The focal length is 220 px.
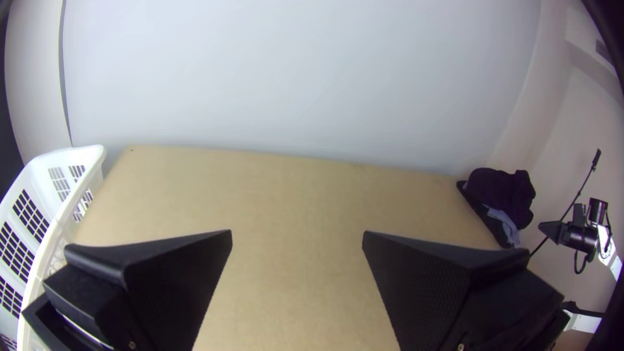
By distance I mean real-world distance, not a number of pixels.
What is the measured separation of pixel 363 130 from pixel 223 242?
630 mm

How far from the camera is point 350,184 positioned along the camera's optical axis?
509 mm

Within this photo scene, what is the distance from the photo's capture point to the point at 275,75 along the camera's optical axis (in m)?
0.512

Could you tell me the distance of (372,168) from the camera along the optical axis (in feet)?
1.946

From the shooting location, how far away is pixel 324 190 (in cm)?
46.8

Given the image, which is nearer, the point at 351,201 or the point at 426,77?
the point at 351,201

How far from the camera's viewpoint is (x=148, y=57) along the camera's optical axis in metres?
0.414

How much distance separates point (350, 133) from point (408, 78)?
25.4 cm

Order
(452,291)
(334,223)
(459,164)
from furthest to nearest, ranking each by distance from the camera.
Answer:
(459,164), (334,223), (452,291)

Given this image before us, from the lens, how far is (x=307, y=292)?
28.3 cm

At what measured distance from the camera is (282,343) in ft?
0.717

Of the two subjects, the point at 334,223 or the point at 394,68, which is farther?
the point at 394,68

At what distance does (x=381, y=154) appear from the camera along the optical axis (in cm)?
72.1

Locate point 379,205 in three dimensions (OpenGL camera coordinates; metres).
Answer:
(0.184, -0.056, -0.473)

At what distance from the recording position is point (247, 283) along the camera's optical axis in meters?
0.275

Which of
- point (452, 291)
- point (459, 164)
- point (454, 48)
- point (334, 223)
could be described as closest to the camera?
point (452, 291)

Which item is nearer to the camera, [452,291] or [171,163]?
[452,291]

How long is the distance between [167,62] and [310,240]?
529 mm

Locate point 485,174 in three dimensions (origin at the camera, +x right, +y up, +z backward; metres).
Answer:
(0.654, 0.018, -0.572)

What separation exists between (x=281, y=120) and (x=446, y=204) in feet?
1.759

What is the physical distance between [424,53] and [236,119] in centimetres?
58.1

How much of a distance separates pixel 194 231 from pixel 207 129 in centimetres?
34.5

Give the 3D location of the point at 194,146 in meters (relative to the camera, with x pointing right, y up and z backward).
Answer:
(-0.294, 0.095, -0.592)
